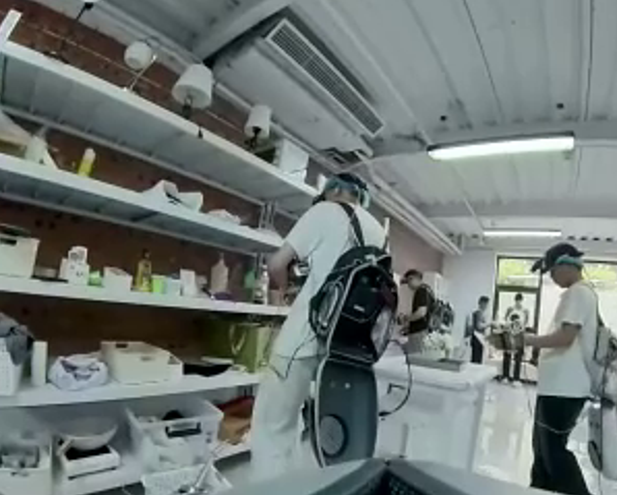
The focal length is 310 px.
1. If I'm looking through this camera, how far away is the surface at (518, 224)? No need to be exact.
Roughly 411 centimetres
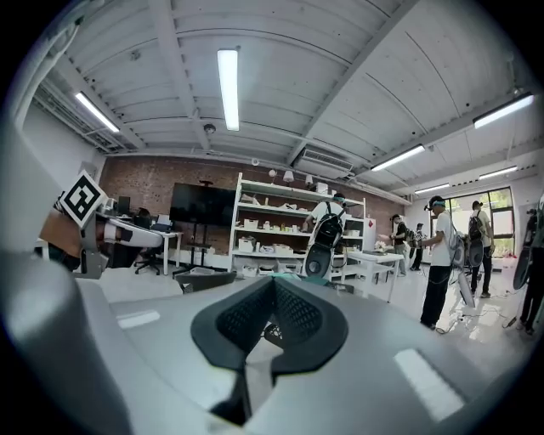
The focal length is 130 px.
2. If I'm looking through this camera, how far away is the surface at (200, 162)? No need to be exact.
Roughly 273 centimetres
